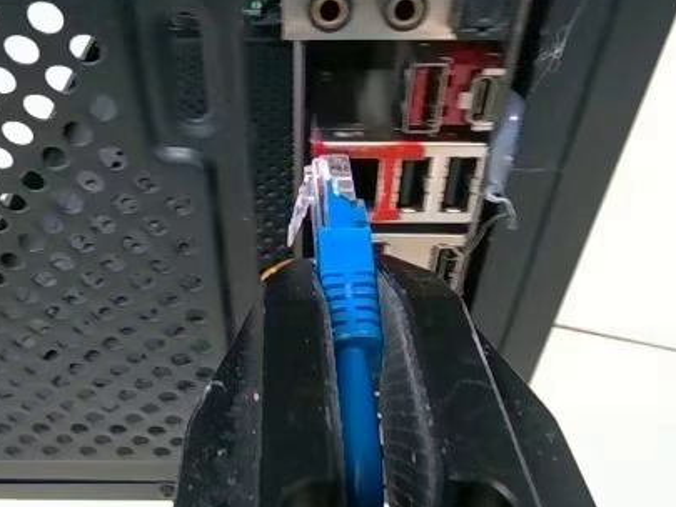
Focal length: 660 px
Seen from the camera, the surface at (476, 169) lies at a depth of 12.9 centimeters.
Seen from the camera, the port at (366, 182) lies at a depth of 13.0 centimeters.
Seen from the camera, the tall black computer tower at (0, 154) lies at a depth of 11.4 centimeters.
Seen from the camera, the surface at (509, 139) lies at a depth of 12.6 centimeters.
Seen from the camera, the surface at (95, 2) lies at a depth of 9.6 centimeters.
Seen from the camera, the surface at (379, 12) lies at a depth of 10.4 centimeters.
